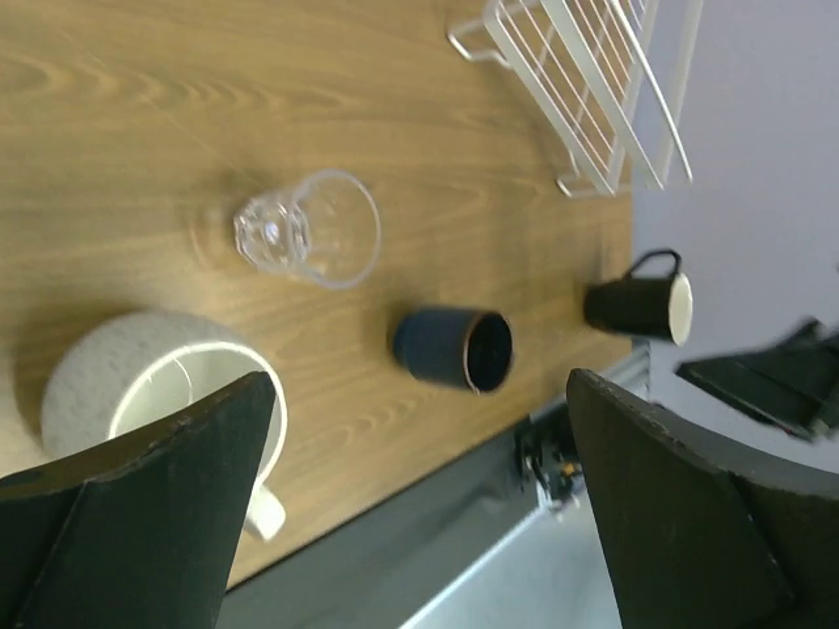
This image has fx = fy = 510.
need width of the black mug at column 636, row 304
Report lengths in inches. Best guess: 4.3 in.
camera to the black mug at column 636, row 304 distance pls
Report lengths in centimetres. The black mug at column 636, row 304 sits about 61.4 cm away.
